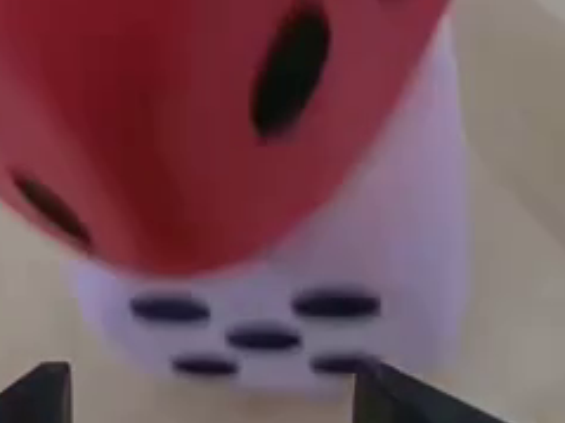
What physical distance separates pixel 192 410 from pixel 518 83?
136mm

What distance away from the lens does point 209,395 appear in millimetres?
202

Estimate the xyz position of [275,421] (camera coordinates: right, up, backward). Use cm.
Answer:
(-0.2, -5.4, -19.7)

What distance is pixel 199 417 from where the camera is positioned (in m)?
0.199

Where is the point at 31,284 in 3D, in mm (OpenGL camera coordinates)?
(-76, -22, -224)

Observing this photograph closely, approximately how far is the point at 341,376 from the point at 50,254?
0.322 feet

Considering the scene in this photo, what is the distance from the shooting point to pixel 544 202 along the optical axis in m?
0.222

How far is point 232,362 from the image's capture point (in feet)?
0.612

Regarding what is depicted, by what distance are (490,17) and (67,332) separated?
164mm

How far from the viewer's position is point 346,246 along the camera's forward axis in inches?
5.72

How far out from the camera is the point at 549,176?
0.227 m

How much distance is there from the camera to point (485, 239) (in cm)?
21.8

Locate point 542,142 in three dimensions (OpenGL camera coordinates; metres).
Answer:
(0.071, 0.019, -0.233)

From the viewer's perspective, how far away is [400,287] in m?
0.159

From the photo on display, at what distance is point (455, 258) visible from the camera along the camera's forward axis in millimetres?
170
